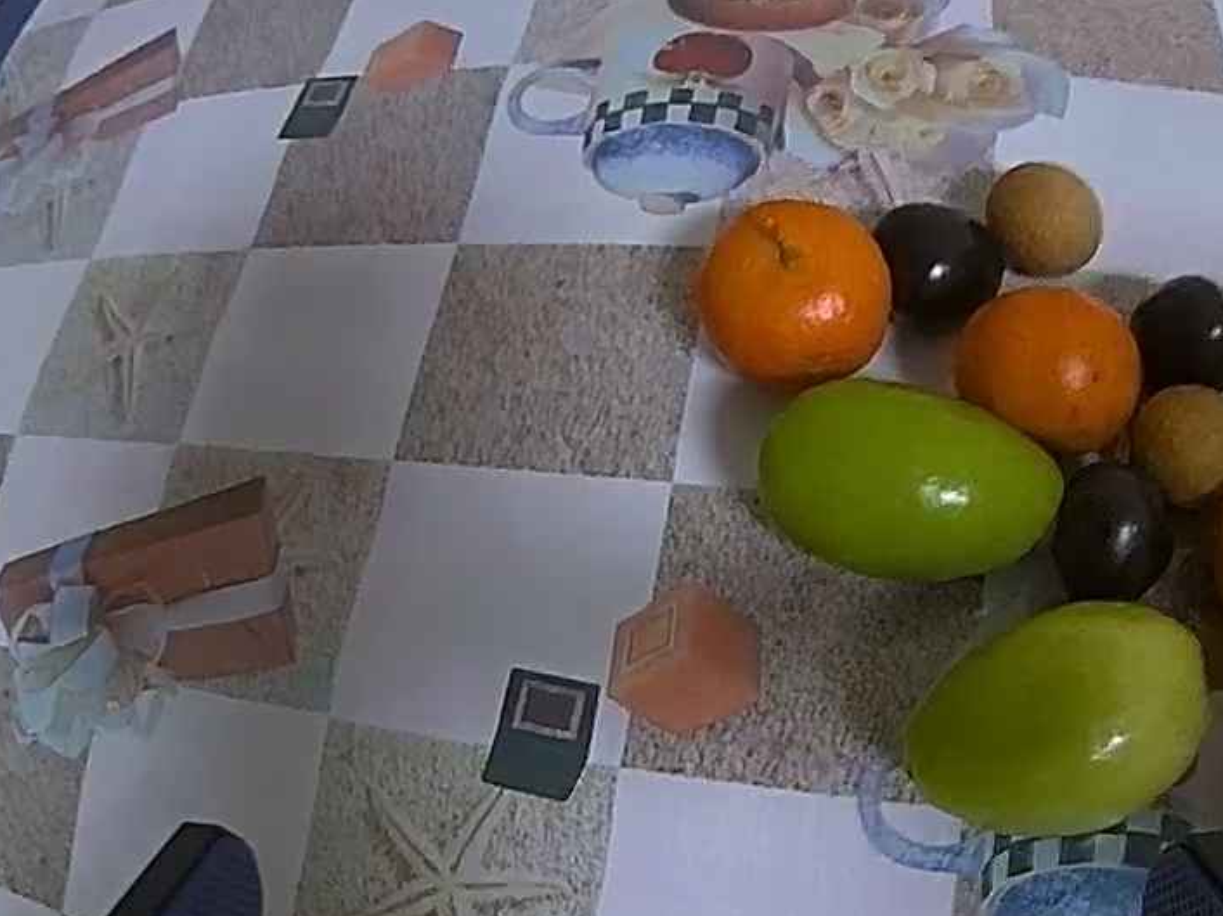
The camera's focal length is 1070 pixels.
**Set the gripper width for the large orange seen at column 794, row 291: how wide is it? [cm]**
Probably around 3.9 cm.

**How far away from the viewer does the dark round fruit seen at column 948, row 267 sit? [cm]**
It's about 21.3 cm away.

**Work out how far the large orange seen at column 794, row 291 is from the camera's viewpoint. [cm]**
Somewhere near 20.3 cm.

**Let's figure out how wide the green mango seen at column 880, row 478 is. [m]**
I'd put it at 0.034 m.

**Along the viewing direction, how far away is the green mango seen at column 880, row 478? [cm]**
Estimated at 18.5 cm.

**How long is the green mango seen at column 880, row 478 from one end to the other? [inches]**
Somewhere around 2.1 in.

